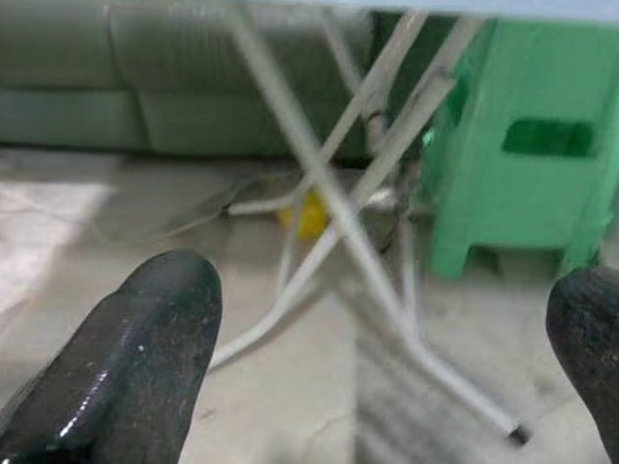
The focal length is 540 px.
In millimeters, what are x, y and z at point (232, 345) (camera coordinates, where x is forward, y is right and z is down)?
(892, -124, 186)

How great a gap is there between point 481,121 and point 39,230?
966 mm

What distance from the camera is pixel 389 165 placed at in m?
0.67

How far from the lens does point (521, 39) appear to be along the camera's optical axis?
806 mm

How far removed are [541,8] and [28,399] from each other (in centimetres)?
33.0

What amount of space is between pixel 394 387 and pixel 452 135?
47.5cm

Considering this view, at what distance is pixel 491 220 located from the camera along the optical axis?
3.342 feet

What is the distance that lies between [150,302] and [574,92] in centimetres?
94.6

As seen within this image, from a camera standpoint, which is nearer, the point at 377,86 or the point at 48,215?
the point at 377,86

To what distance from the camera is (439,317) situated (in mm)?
1024

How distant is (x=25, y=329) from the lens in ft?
3.32

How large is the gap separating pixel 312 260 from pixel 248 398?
29.1 centimetres

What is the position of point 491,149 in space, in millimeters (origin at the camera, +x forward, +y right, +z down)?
(924, 323, -148)

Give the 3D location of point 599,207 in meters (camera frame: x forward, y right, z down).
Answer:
(0.968, 0.550, -0.047)

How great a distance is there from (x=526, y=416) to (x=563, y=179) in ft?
1.40

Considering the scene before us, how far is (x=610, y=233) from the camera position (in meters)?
1.01

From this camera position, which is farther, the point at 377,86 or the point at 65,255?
the point at 65,255

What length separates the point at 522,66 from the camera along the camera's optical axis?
83.1 cm

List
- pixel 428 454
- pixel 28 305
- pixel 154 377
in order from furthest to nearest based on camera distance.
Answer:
pixel 28 305, pixel 428 454, pixel 154 377

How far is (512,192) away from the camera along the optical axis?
3.200 ft

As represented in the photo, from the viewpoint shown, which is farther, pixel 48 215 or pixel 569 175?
pixel 48 215

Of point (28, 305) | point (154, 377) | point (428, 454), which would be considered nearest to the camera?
point (154, 377)

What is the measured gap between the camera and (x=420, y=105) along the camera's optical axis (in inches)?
23.92
